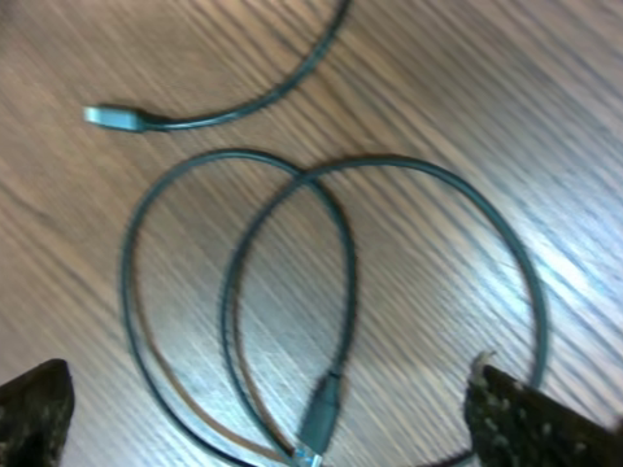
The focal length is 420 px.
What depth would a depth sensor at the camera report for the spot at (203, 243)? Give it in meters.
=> The camera is 0.199 meters from the spot at (203, 243).
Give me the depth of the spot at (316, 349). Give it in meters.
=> Around 0.194 meters.
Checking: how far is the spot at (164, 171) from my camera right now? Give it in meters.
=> Estimated at 0.199 meters.
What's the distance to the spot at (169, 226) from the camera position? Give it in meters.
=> The depth is 0.201 meters.
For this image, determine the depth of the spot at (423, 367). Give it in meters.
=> Maybe 0.186 meters.
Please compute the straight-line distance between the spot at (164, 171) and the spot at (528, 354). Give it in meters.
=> Just about 0.179 meters.
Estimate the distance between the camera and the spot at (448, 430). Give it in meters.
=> It's roughly 0.187 meters from the lens.
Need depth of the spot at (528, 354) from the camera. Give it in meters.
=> It's roughly 0.178 meters from the lens.
